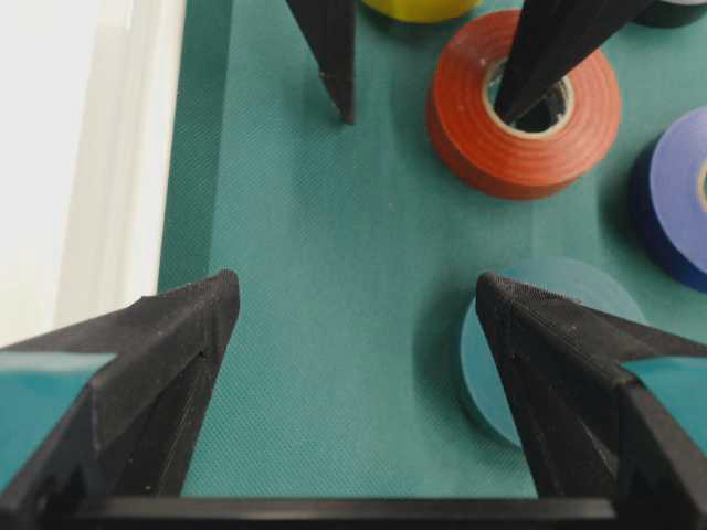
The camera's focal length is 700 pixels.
distance camera the surface at (x=349, y=293)
[cm]
Close to 25.8 centimeters.
Measure the straight-line distance from the surface at (x=500, y=176) to the surface at (x=631, y=226). [cm]
About 6.2 centimeters.
How far away does the surface at (x=210, y=243) sit from the point where this was shot in cm?
Depth: 25.7 centimeters.
What's the distance to the surface at (x=500, y=176) from the camera position in cm?
25.7 centimeters or so.
If I'm looking through this camera, how far away is the surface at (x=556, y=443) in cm?
The camera is 12.9 centimeters from the surface at (x=556, y=443).
